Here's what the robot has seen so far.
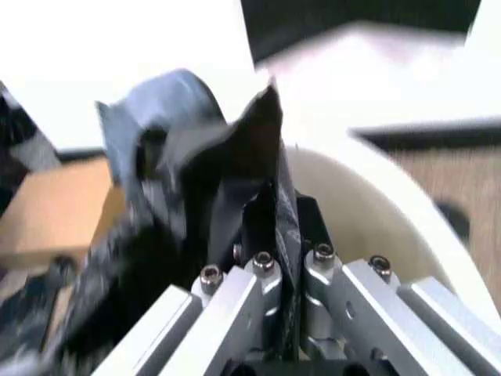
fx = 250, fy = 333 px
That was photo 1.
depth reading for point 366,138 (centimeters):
49.7
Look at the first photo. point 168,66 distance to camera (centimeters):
49.2
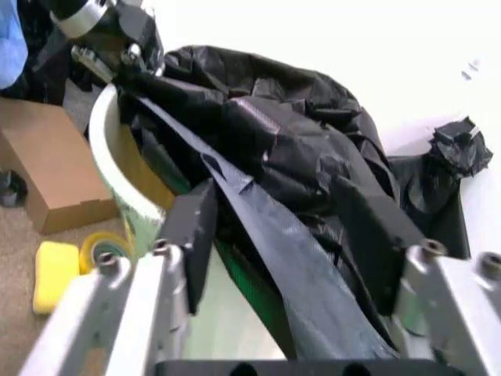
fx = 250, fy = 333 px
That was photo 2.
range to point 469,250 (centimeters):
40.0
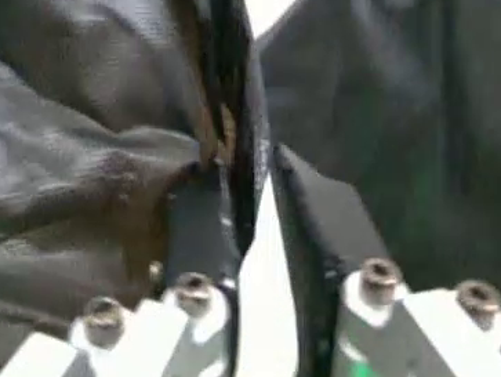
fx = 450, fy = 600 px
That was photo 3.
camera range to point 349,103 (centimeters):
42.7
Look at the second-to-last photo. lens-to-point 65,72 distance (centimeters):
82.8
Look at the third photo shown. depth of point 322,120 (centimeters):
43.2
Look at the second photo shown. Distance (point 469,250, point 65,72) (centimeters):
110.3
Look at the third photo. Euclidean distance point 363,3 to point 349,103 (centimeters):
6.7
